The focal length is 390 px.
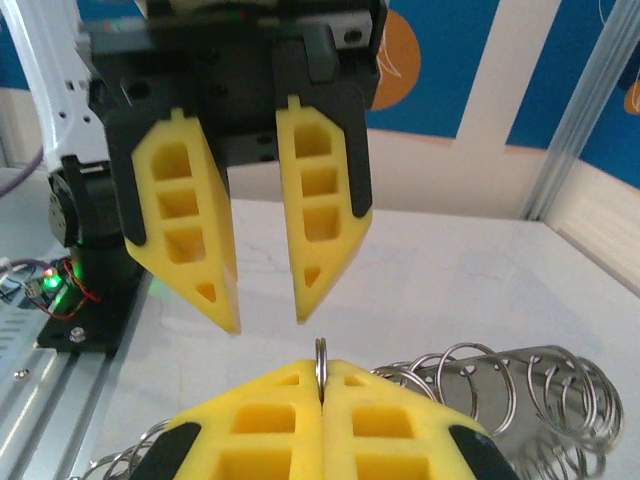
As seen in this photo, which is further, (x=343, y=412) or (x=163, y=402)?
(x=163, y=402)

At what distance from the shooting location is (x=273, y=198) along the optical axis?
74.5 cm

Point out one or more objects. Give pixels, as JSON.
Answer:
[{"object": "small split ring", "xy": [320, 352]}]

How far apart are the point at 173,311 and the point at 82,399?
121 mm

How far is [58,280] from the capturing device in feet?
1.311

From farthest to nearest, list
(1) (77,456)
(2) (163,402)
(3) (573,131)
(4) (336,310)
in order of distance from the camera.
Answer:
(3) (573,131)
(4) (336,310)
(2) (163,402)
(1) (77,456)

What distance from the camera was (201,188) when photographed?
0.362ft

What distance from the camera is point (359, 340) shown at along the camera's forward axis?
42.7cm

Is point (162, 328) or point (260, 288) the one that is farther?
point (260, 288)

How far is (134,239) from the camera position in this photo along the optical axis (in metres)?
0.109

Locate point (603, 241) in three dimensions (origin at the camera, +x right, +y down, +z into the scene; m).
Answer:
(0.513, 0.003, 0.699)

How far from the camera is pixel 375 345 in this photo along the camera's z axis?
42.4cm

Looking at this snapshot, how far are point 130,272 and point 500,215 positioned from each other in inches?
29.41

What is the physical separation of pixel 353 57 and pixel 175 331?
0.339 meters

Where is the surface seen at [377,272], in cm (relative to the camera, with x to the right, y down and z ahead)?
(8.3, 4.5, 54.7)

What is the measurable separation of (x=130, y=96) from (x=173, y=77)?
14 mm

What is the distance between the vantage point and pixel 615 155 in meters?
0.690

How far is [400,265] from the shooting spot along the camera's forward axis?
57.2cm
